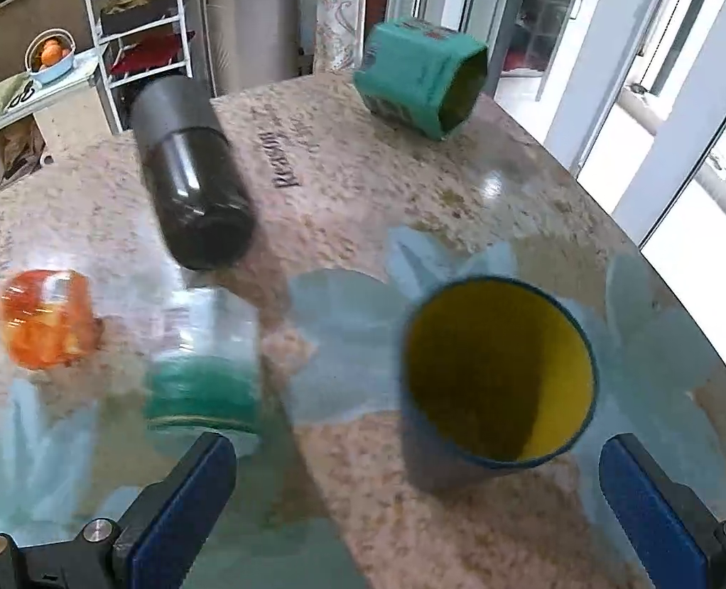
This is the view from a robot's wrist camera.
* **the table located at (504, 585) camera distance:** 191 millimeters.
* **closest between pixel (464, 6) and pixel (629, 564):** Pixel (629, 564).
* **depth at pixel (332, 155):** 380 millimeters.
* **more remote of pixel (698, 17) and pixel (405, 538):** Pixel (698, 17).
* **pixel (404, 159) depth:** 381 millimeters.
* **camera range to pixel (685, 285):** 1328 millimeters.
